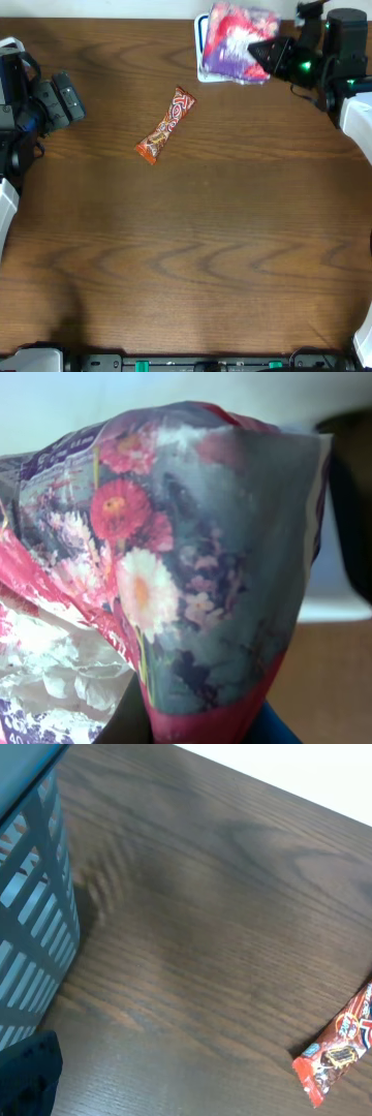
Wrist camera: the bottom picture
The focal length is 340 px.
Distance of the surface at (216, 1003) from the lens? It's 0.345 m away.
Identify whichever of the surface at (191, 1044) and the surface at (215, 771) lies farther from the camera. The surface at (215, 771) is the more distant one.
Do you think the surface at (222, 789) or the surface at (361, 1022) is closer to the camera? The surface at (361, 1022) sits closer.
